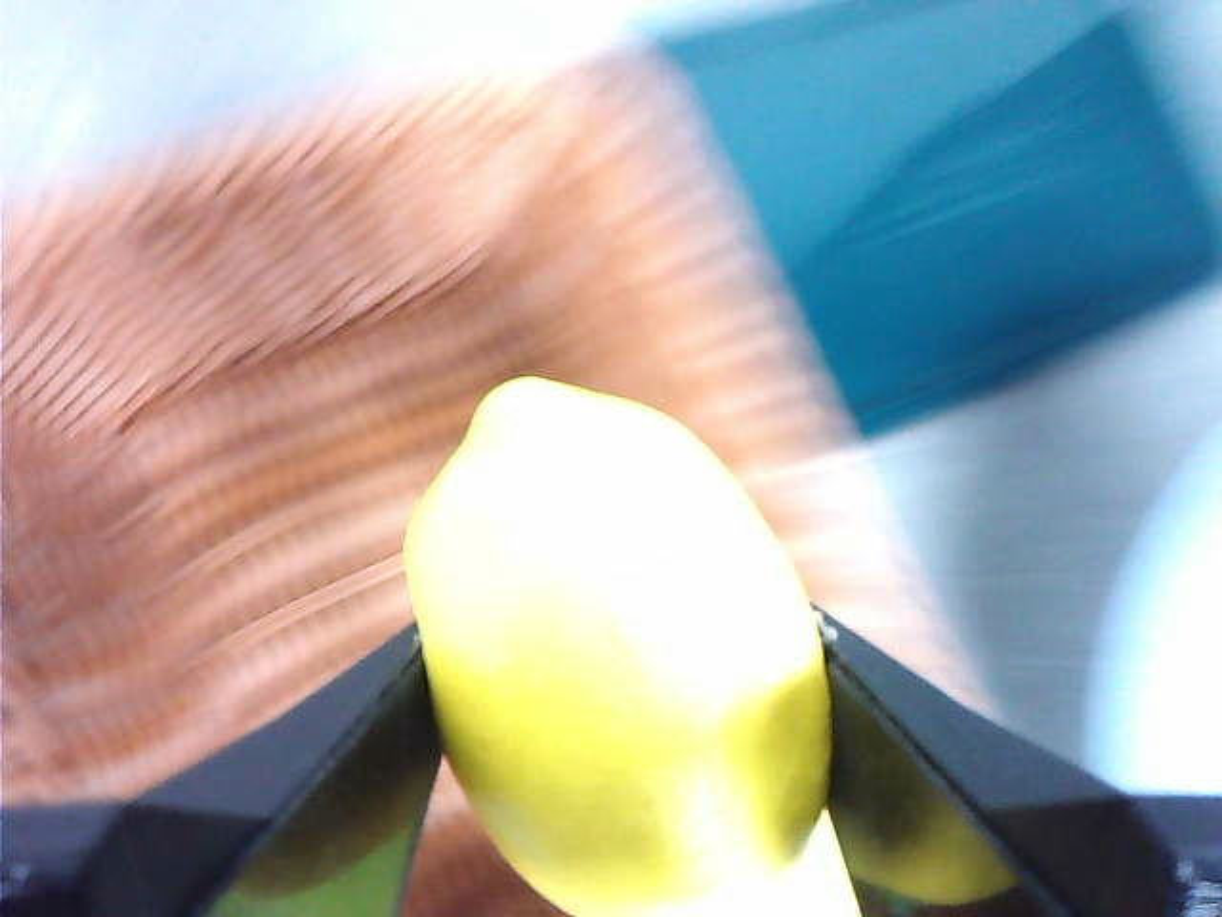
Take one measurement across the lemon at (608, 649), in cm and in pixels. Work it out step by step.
Physical size ≈ 4.7 cm
Edge pixels: (432, 687), (808, 607)
Apparent size = sqrt((808 - 432)^2 + (687 - 607)^2) = 384 px
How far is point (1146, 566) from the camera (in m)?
0.317
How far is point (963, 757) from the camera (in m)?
0.086
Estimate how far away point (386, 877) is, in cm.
10.8
